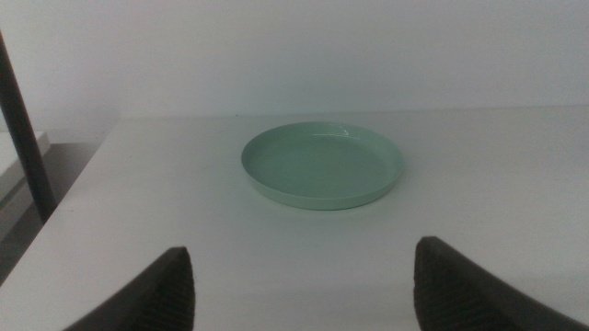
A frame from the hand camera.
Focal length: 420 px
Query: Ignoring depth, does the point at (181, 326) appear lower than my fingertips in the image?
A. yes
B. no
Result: A
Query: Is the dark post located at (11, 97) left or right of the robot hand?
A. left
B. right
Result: A
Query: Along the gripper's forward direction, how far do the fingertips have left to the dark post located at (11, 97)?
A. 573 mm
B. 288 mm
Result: B
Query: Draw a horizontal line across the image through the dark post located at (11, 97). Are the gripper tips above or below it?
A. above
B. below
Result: B
